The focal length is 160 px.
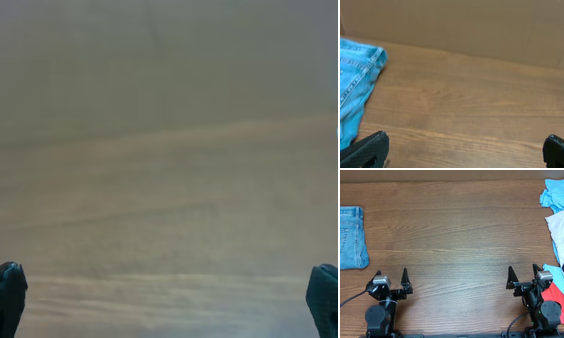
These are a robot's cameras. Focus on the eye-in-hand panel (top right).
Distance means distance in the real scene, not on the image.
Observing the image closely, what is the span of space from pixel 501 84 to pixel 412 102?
0.827 ft

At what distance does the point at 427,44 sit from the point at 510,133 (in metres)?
0.44

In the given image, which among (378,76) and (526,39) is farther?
(526,39)

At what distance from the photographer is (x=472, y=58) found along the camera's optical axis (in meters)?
0.59

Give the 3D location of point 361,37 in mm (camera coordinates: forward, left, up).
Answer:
(636, 334, 173)

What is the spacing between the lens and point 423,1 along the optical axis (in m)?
0.54

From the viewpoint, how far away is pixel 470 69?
1.707ft

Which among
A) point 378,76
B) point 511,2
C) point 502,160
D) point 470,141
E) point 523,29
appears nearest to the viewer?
point 502,160

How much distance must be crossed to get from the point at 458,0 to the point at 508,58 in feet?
0.89

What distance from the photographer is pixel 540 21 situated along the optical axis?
1.704ft

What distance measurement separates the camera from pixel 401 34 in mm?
611

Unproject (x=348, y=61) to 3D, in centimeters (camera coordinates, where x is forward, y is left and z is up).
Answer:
(37.4, 22.1, 5.0)

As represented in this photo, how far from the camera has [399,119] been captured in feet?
1.06

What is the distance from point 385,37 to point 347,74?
0.31 metres

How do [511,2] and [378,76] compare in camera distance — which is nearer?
[378,76]

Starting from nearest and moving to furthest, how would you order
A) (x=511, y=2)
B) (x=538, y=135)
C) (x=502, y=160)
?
1. (x=502, y=160)
2. (x=538, y=135)
3. (x=511, y=2)

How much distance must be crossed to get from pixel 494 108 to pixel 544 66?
36.7 cm

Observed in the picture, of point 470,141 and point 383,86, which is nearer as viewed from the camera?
point 470,141

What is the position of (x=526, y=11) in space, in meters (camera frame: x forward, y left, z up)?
(0.508, -0.243, 0.234)

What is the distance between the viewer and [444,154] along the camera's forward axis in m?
0.27

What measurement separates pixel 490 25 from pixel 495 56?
0.12 meters

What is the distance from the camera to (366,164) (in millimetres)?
85

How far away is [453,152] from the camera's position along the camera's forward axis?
0.27 m
